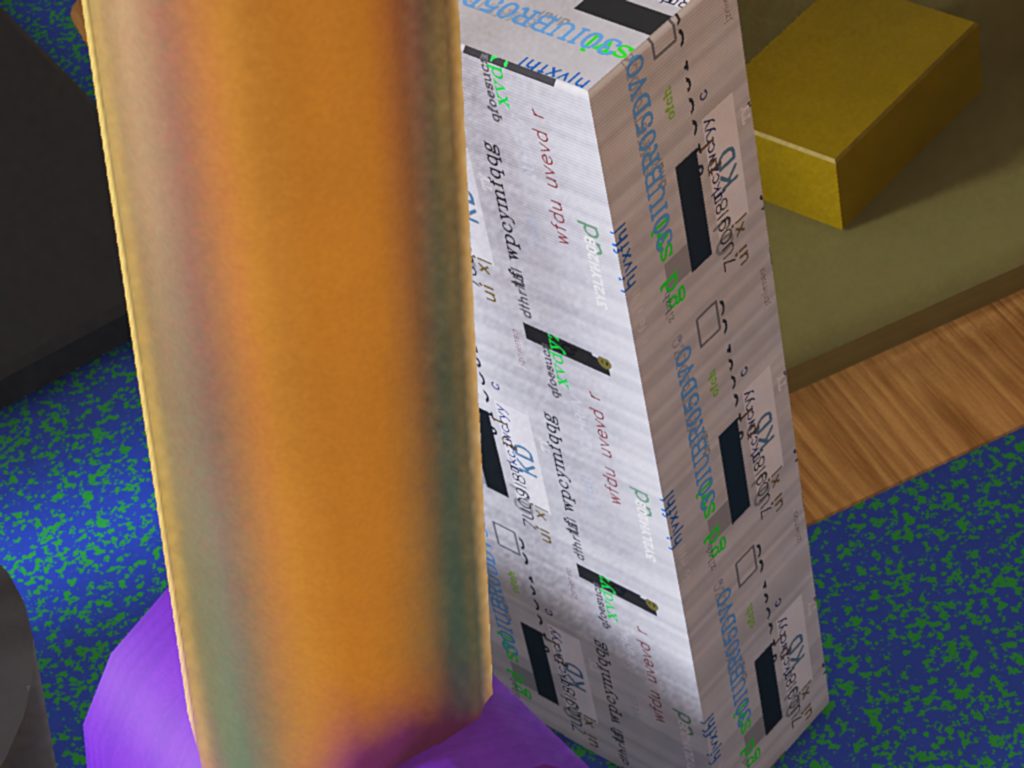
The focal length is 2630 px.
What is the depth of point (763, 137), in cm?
62.6
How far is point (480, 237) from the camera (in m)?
0.441
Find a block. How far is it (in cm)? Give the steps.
Pixel: (856, 100)
Edges: (787, 28), (915, 156)
Apparent size = √((915 - 787)² + (156 - 28)²) = 181 px
True size ≈ 4.6 cm
Distance from the camera = focal length × true size / apparent size = 2630 × 4.6 / 181 = 66.8 cm
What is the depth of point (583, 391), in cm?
45.0
